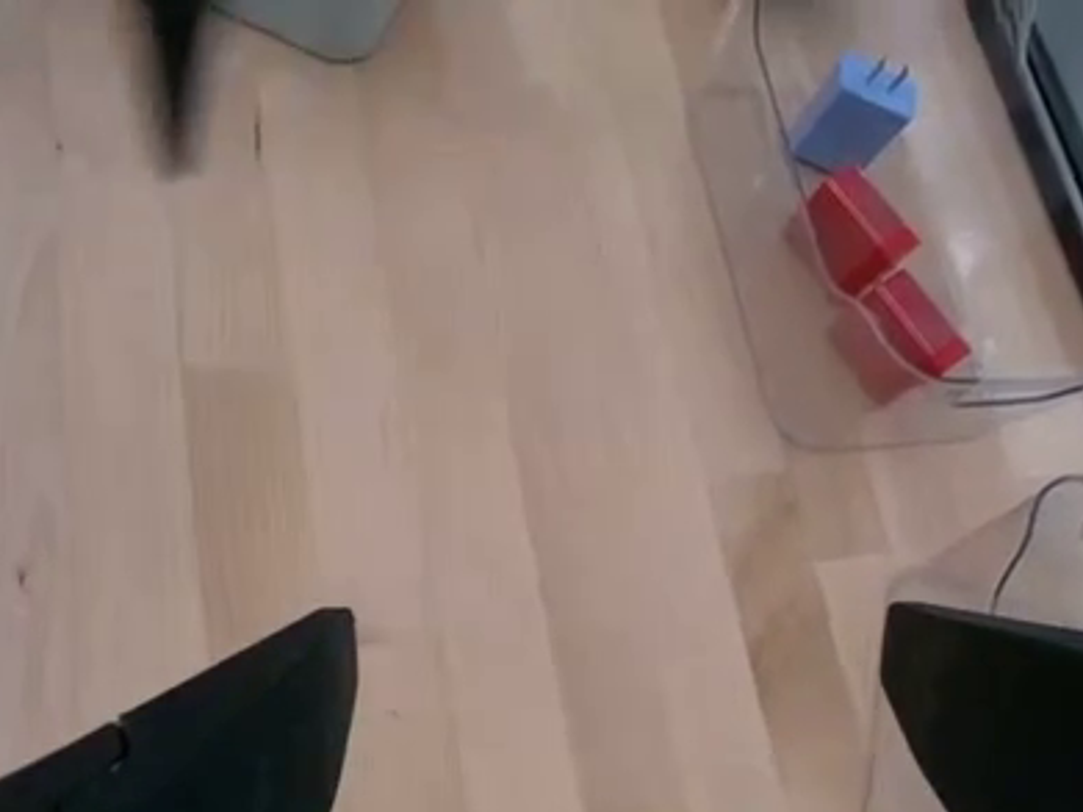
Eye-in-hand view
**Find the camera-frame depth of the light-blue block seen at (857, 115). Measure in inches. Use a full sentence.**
The range from the camera to the light-blue block seen at (857, 115) is 19.0 inches.

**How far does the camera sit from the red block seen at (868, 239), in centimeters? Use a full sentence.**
From the viewpoint of this photo, the red block seen at (868, 239) is 46.1 centimeters away.

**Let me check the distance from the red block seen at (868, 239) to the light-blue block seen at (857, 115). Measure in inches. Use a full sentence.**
The distance of the red block seen at (868, 239) from the light-blue block seen at (857, 115) is about 3.0 inches.

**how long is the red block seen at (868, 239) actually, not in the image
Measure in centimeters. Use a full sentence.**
The true length of the red block seen at (868, 239), not its pixel size, is 5.9 centimeters.

